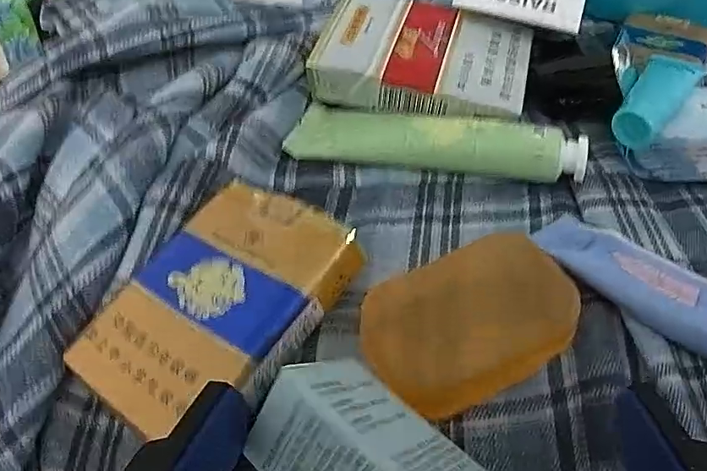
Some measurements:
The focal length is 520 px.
- Reading the picture as a north-up map, is the green tube at <430, 142> further south than the amber soap bar?
= no
- Is a right pan the correct fix for the amber soap bar being off-centre?
= yes
- Does the light blue tube at <684, 305> sit sideways between the green tube at <430, 142> and the image's left edge?
= no
- If the image is split into two equal columns numbered 0 and 1 from the right, which holds the light blue tube at <684, 305>, column 0 or column 1?
= column 0
